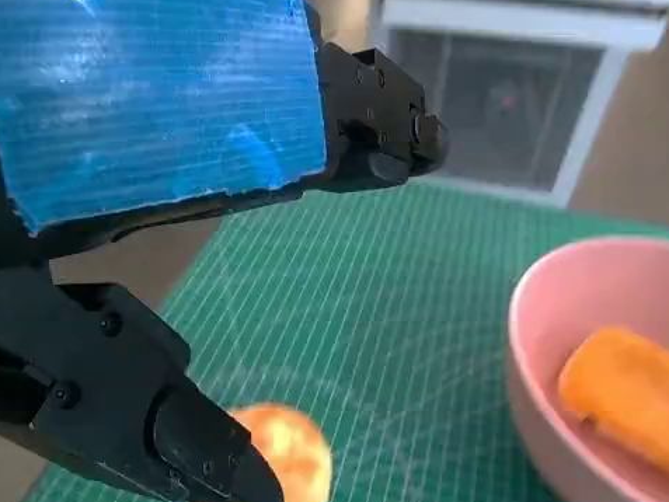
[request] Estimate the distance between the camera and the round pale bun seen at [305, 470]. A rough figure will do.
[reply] 11 inches.
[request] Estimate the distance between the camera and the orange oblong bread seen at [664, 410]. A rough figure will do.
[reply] 11 inches.
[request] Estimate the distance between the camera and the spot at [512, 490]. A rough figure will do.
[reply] 12 inches.
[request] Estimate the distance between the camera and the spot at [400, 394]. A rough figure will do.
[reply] 14 inches.
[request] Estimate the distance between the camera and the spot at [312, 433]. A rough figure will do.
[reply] 11 inches.
